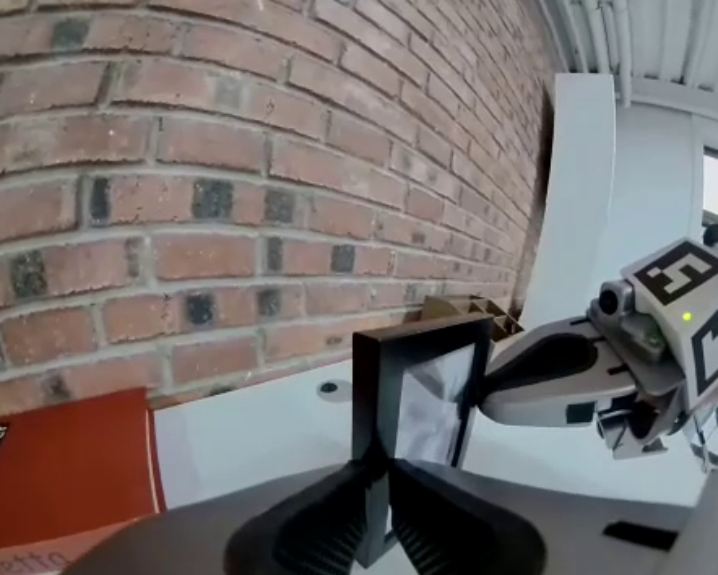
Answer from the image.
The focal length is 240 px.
Q: Give me the depth of pixel [224, 185]. Reply in plain English.
A: The photo places pixel [224, 185] at a depth of 24.4 centimeters.
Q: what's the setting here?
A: An indoor space with a white surface up against a brick wall.
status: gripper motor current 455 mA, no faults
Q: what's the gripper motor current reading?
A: 455 mA
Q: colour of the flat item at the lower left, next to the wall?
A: red-orange
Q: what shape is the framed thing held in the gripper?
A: rectangular
